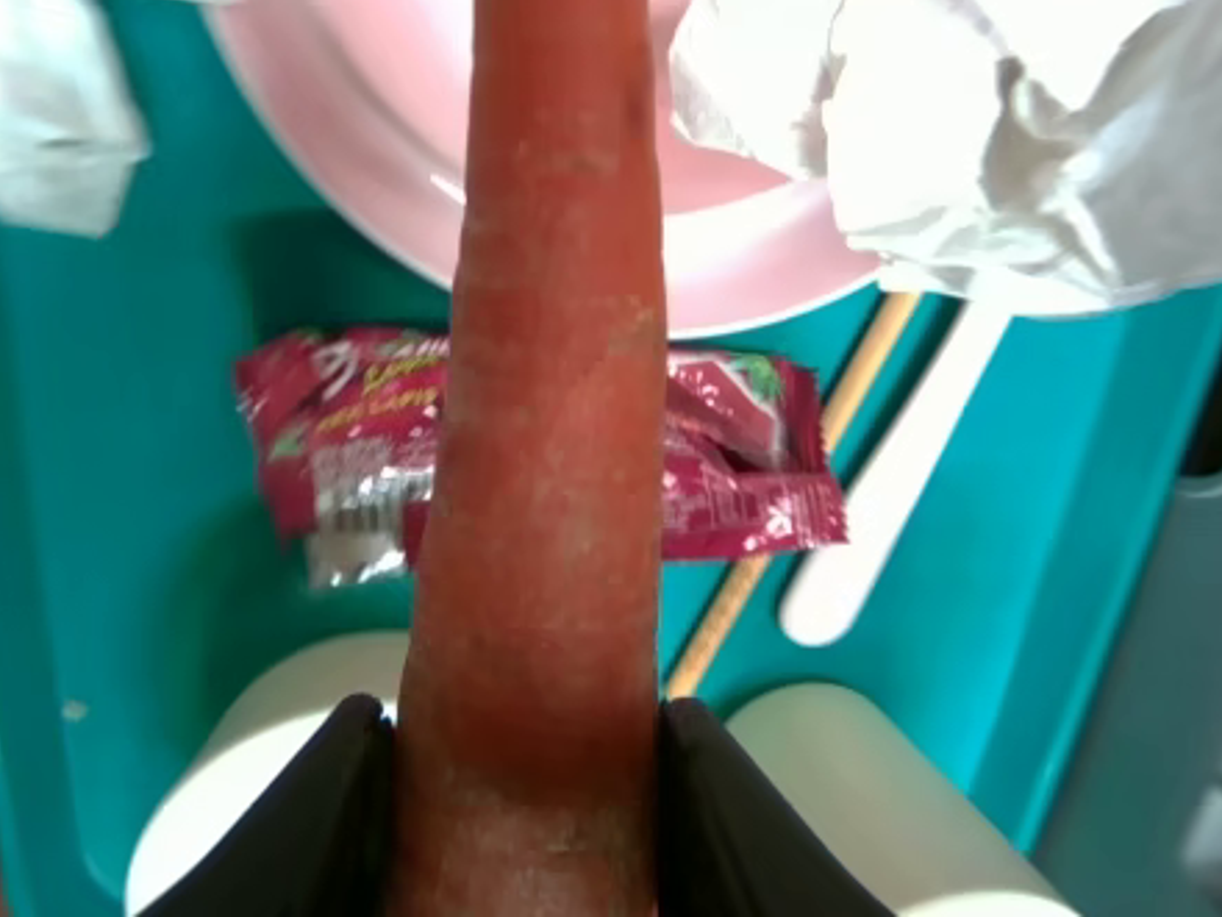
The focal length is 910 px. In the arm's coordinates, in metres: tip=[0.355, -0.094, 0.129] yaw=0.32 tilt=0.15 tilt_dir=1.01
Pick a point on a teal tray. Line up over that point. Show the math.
Teal tray: at (134, 601)
Spot straight below the gripper: (513, 738)
Offset right in the image ≈ -0.082 m
Offset up in the image ≈ -0.059 m (as if seen from straight overhead; perspective puts the point's pixel above the landing spot)
Image right, in the arm's axes = (cos(yaw), sin(yaw)) = (cos(0.32), sin(0.32)) = (0.949, 0.315)
Image up, in the arm's axes = (-sin(yaw), cos(yaw)) = (-0.315, 0.949)
Move = offset right * image right + offset up * image up = -0.082 * (0.949, 0.315) + (-0.059) * (-0.315, 0.949) = (-0.059, -0.082) m
New position = tip + move = (0.355, -0.094) + (-0.059, -0.082) = (0.296, -0.176) m
Length of the move = sqrt((-0.059)^2 + (-0.082)^2) = 0.101 m
Already lined up (within 0.02 m)? 0.101 >= 0.02, so no
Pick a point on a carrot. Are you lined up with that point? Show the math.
Carrot: at (529, 679)
Spot straight below the gripper: (513, 738)
Offset right in the image ≈ 0.001 m
Offset up in the image ≈ 0.015 m
Image right, in the arm's axes = (cos(yaw), sin(yaw)) = (cos(0.32), sin(0.32)) = (0.949, 0.315)
Image up, in the arm's axes = (-sin(yaw), cos(yaw)) = (-0.315, 0.949)
Move = offset right * image right + offset up * image up = 0.001 * (0.949, 0.315) + 0.015 * (-0.315, 0.949) = (-0.004, 0.015) m
New position = tip + move = (0.355, -0.094) + (-0.004, 0.015) = (0.351, -0.079) m
Length of the move = sqrt((-0.004)^2 + 0.015^2) = 0.016 m
Lined up (within 0.02 m)? 0.016 < 0.02, so yes
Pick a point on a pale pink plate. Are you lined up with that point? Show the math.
Pale pink plate: at (342, 40)
Spot straight below the gripper: (513, 738)
Offset right in the image ≈ -0.021 m
Offset up in the image ≈ 0.072 m
Image right, in the arm's axes = (cos(yaw), sin(yaw)) = (cos(0.32), sin(0.32)) = (0.949, 0.315)
Image up, in the arm's axes = (-sin(yaw), cos(yaw)) = (-0.315, 0.949)
Move = offset right * image right + offset up * image up = -0.021 * (0.949, 0.315) + 0.072 * (-0.315, 0.949) = (-0.043, 0.062) m
New position = tip + move = (0.355, -0.094) + (-0.043, 0.062) = (0.312, -0.032) m
Length of the move = sqrt((-0.043)^2 + 0.062^2) = 0.075 m
Lined up (within 0.02 m)? 0.075 >= 0.02, so no
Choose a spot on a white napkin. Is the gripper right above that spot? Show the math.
White napkin: at (1084, 95)
Spot straight below the gripper: (513, 738)
Offset right in the image ≈ 0.091 m
Offset up in the image ≈ 0.065 m
Image right, in the arm's axes = (cos(yaw), sin(yaw)) = (cos(0.32), sin(0.32)) = (0.949, 0.315)
Image up, in the arm's axes = (-sin(yaw), cos(yaw)) = (-0.315, 0.949)
Move = offset right * image right + offset up * image up = 0.091 * (0.949, 0.315) + 0.065 * (-0.315, 0.949) = (0.066, 0.090) m
New position = tip + move = (0.355, -0.094) + (0.066, 0.090) = (0.421, -0.004) m
Length of the move = sqrt(0.066^2 + 0.090^2) = 0.112 m
Lined up (within 0.02 m)? 0.112 >= 0.02, so no
